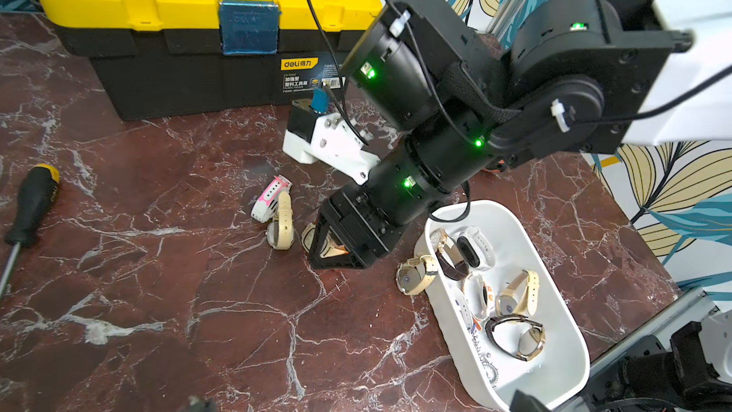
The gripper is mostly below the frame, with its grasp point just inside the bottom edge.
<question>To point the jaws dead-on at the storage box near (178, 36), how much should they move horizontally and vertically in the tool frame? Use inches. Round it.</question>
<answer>Left 8 in, then up 5 in</answer>
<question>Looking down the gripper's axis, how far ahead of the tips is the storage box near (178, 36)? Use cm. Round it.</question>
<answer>~32 cm</answer>
